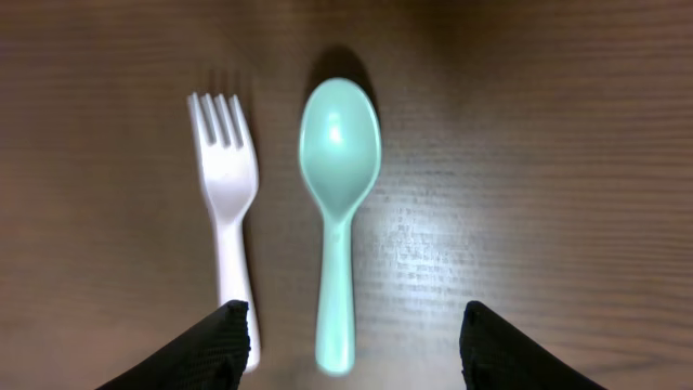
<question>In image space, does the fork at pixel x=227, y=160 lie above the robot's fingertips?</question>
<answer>yes</answer>
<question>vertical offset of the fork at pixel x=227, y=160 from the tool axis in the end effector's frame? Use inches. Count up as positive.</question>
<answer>0.8</answer>
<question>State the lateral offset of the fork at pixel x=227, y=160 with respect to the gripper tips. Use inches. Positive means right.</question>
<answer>-2.0</answer>
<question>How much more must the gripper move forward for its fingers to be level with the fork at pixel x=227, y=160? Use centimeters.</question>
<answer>6.9</answer>
